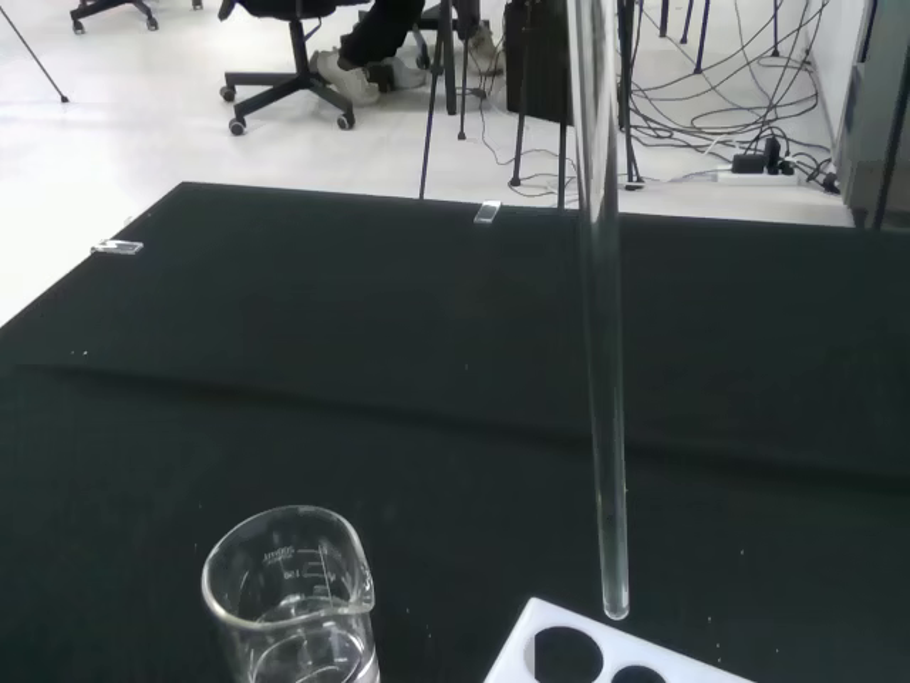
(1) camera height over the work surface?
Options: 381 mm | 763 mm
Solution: 381 mm
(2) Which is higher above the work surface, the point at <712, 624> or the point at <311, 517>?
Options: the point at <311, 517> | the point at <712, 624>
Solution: the point at <311, 517>
